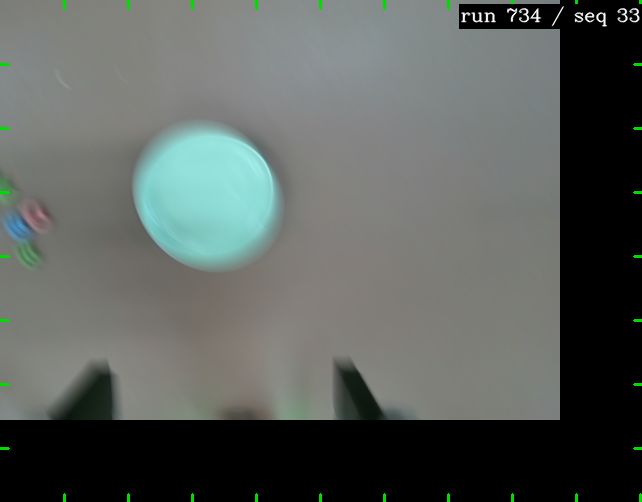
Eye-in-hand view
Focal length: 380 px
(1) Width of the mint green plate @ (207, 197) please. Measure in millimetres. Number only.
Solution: 198
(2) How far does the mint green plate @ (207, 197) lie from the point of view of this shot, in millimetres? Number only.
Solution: 551
